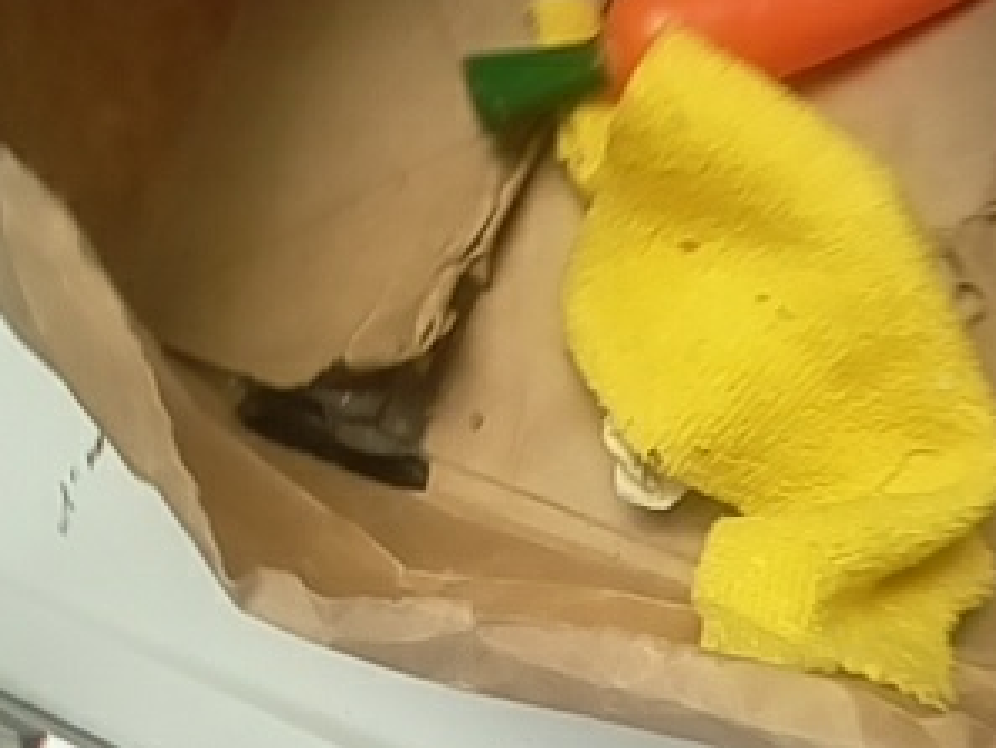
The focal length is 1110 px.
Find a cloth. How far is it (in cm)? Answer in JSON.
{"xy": [793, 353], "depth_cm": 21.6}
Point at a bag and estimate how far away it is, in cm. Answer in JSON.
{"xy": [48, 259], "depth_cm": 14.6}
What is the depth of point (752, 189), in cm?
20.7
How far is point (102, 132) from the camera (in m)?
0.255
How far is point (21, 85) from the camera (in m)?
0.216
